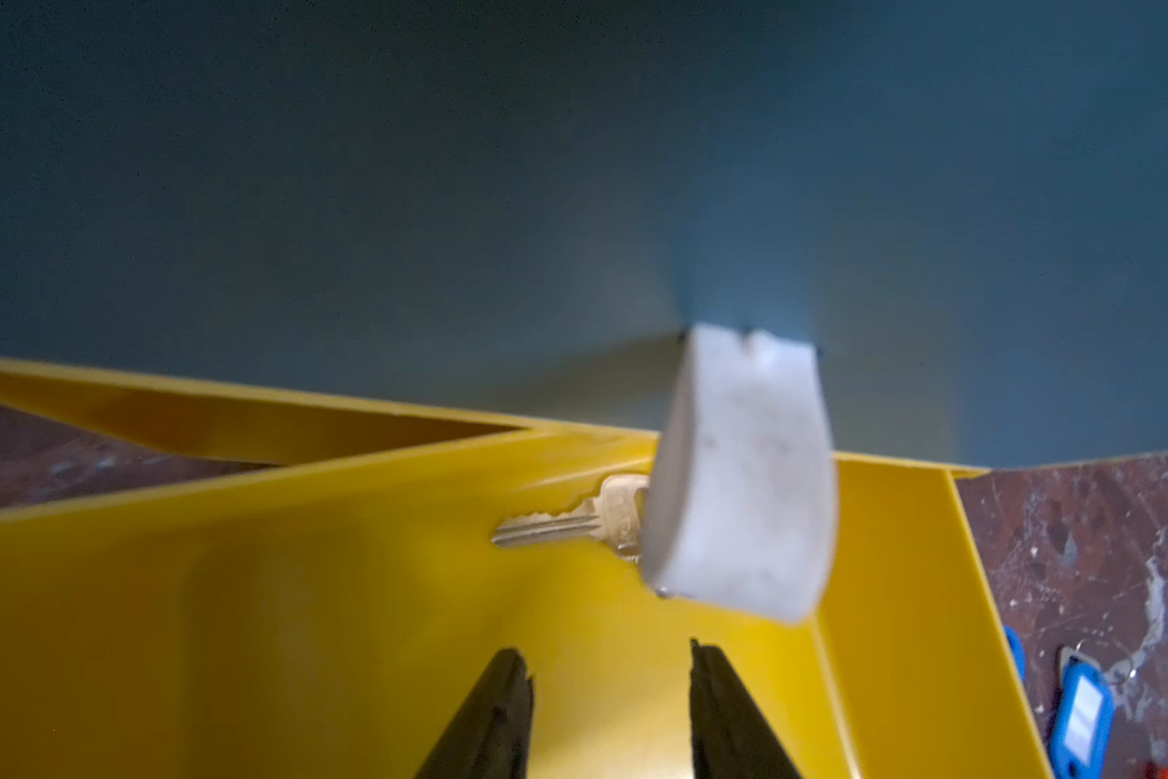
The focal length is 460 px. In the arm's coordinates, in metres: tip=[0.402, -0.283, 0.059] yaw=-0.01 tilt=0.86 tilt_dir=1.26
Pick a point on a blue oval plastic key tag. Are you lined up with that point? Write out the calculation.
Blue oval plastic key tag: at (1079, 736)
Where the gripper would land if lowered straight down: (561, 647)
Gap right in the picture: about 0.219 m
Gap up in the picture: about -0.040 m
Picture right, in the arm's axes = (cos(yaw), sin(yaw)) = (cos(-0.01), sin(-0.01)) = (1.000, -0.010)
Picture up, in the arm's axes = (-sin(yaw), cos(yaw)) = (0.010, 1.000)
Move = gap right * picture right + gap up * picture up = 0.219 * (1.000, -0.010) + (-0.040) * (0.010, 1.000) = (0.219, -0.042) m
New position = tip + move = (0.402, -0.283) + (0.219, -0.042) = (0.621, -0.325) m
Length of the move = sqrt(0.219^2 + (-0.042)^2) = 0.223 m
Lined up (within 0.02 m)? 0.223 >= 0.02, so no
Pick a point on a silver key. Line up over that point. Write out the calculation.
Silver key: at (604, 519)
Where the gripper would land if lowered straight down: (561, 647)
Gap right in the picture: about 0.013 m
Gap up in the picture: about 0.034 m
Picture right, in the arm's axes = (cos(yaw), sin(yaw)) = (cos(-0.01), sin(-0.01)) = (1.000, -0.010)
Picture up, in the arm's axes = (-sin(yaw), cos(yaw)) = (0.010, 1.000)
Move = gap right * picture right + gap up * picture up = 0.013 * (1.000, -0.010) + 0.034 * (0.010, 1.000) = (0.013, 0.034) m
New position = tip + move = (0.402, -0.283) + (0.013, 0.034) = (0.415, -0.249) m
Length of the move = sqrt(0.013^2 + 0.034^2) = 0.036 m
Lined up before the move (within 0.02 m)? 0.036 >= 0.02, so no
